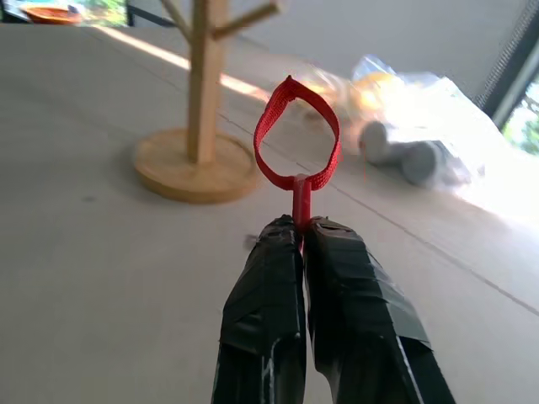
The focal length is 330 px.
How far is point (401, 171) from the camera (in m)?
0.393
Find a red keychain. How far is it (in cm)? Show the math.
Position in the image: (290, 90)
Edge pixels: (254, 133), (333, 172)
Size in pixels = √((333 - 254)² + (172 - 133)²) = 88 px
True size ≈ 2.9 cm
Distance = focal length · true size / size in pixels = 330 · 2.9 / 88 = 10.9 cm
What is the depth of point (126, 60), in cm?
54.6
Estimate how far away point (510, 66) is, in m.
0.790
